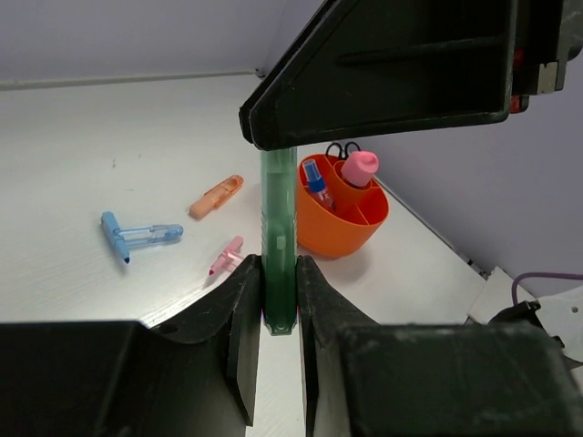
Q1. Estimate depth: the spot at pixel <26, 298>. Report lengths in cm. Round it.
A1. Depth: 34 centimeters.

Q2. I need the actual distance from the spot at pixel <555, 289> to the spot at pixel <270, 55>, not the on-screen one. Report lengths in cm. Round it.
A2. They're about 82 centimeters apart.

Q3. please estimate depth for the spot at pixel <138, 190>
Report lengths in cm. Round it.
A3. The spot at pixel <138, 190> sits about 49 centimeters away.

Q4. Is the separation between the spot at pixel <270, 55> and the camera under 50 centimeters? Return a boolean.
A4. false

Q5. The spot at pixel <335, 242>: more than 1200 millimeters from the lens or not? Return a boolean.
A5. false

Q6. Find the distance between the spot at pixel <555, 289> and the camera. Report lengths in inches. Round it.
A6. 26 inches, roughly.

